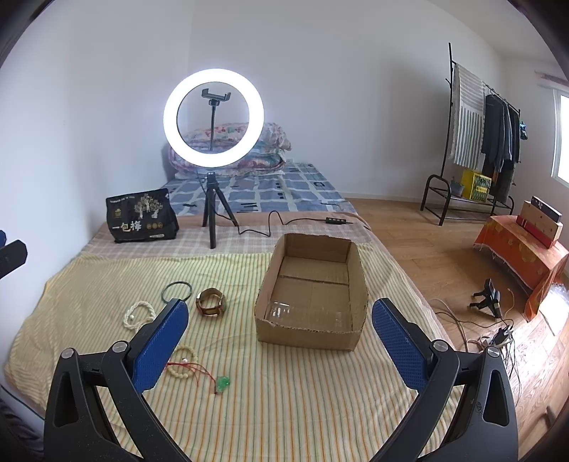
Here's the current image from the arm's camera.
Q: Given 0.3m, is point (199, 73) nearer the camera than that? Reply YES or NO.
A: NO
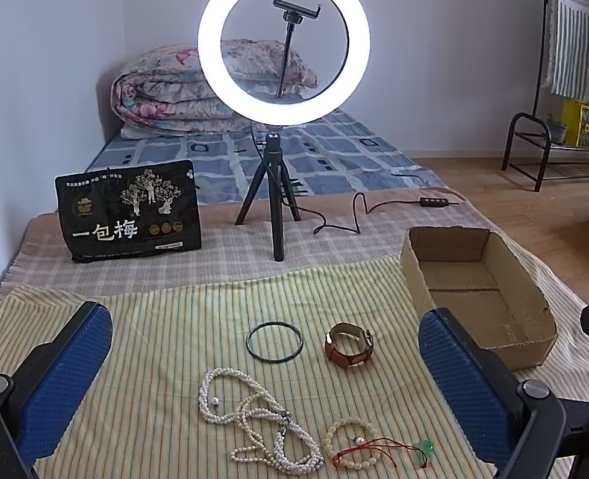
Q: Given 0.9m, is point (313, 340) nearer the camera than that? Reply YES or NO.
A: YES
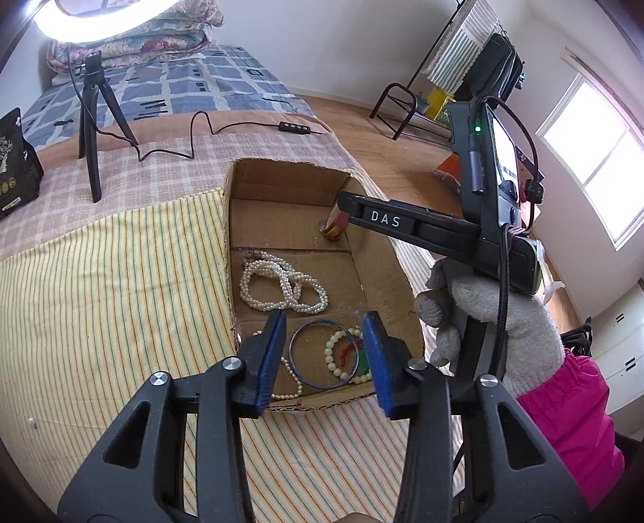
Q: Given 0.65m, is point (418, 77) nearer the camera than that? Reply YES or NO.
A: NO
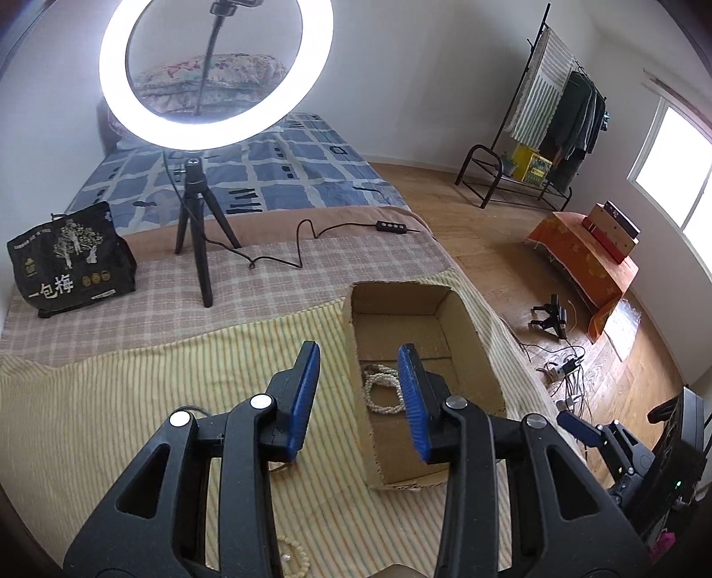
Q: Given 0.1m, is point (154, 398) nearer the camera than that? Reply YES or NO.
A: NO
